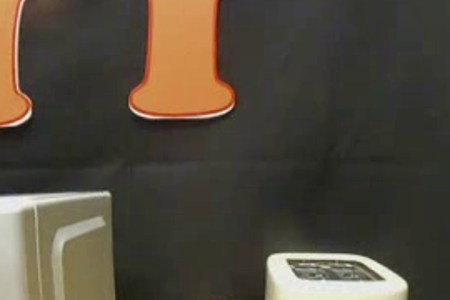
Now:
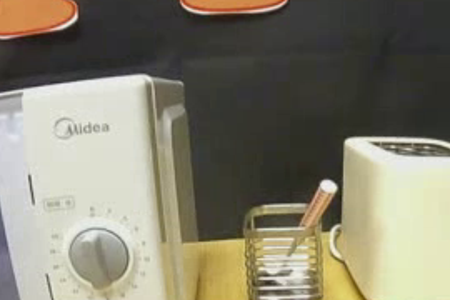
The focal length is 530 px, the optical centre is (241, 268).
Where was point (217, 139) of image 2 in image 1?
[158, 246]
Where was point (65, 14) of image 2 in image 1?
[20, 110]
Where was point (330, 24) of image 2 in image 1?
[276, 130]
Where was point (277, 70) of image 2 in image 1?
[218, 177]
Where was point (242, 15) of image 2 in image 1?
[188, 121]
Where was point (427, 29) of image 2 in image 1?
[372, 135]
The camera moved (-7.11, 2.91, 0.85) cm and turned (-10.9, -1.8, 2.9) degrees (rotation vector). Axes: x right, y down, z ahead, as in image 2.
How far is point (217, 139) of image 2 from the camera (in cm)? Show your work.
Match in image 1: (158, 246)
Lens distortion: too large to triangulate
Depth by eye ≈ 71.9 cm
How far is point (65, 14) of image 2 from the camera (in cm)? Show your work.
Match in image 1: (20, 110)
Lens distortion: too large to triangulate
Depth by eye ≈ 63.3 cm
